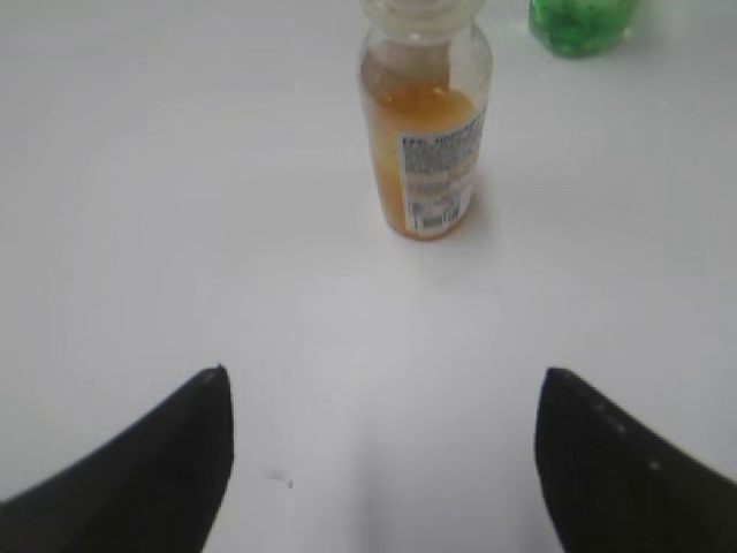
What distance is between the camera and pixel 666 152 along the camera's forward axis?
332mm

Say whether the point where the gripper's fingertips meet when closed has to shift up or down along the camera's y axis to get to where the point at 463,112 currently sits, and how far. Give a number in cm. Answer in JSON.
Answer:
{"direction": "up", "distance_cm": 8.9}

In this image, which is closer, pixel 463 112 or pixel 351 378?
pixel 463 112

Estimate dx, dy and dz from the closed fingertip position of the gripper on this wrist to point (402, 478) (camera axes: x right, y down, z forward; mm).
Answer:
(13, 77, 165)

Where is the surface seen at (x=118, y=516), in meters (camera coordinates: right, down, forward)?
(-0.032, 0.033, 0.073)

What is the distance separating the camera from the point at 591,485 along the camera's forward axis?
0.09 m

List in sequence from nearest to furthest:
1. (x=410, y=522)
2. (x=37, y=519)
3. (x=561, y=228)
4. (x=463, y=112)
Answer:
(x=37, y=519) → (x=463, y=112) → (x=410, y=522) → (x=561, y=228)

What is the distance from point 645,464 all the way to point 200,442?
0.07m

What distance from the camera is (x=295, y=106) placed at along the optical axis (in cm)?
37.0

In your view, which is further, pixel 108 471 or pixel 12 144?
pixel 12 144

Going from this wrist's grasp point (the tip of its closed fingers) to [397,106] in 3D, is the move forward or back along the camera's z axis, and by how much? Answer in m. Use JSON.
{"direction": "forward", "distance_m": 0.092}

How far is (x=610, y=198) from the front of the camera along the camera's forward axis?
325 millimetres

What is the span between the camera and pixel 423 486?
28.3 cm

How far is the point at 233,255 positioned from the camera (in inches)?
13.23

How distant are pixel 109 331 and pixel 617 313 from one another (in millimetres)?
282

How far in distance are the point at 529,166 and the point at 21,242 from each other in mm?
313

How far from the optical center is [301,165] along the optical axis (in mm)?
354

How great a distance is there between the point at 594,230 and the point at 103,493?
297mm

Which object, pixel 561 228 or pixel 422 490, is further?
pixel 561 228

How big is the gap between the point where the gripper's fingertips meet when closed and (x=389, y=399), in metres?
0.18

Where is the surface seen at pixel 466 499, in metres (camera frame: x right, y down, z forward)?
(0.047, 0.117, 0.279)

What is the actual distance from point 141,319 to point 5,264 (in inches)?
3.81

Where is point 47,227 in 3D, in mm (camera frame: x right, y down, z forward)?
(-200, -20, 352)

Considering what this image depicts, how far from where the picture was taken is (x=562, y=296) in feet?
1.01

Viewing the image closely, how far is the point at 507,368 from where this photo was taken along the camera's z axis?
29.9 cm

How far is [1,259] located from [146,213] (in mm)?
91

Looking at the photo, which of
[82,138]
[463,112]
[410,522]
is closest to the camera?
[463,112]
